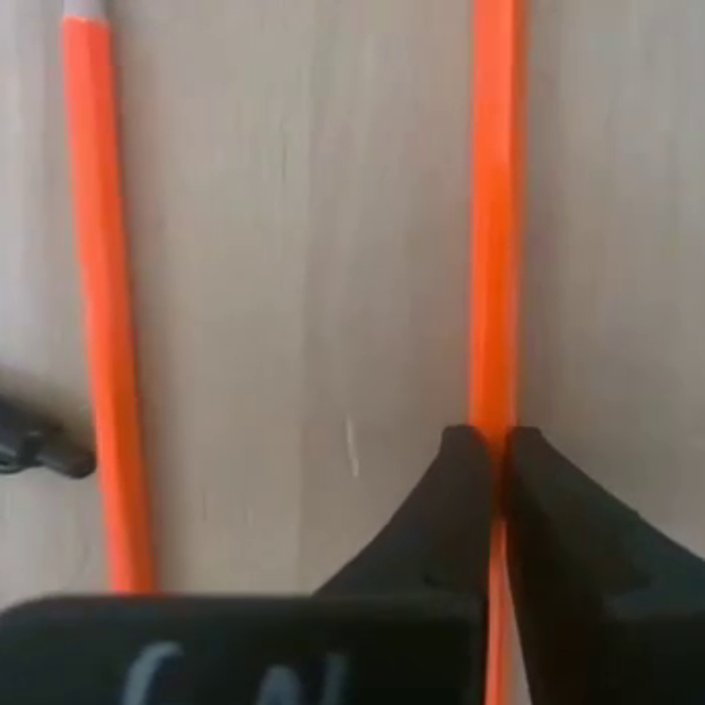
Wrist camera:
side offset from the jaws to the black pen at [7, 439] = 7.1 centimeters left
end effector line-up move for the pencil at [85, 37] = 5.4 centimeters left, 6.6 centimeters up
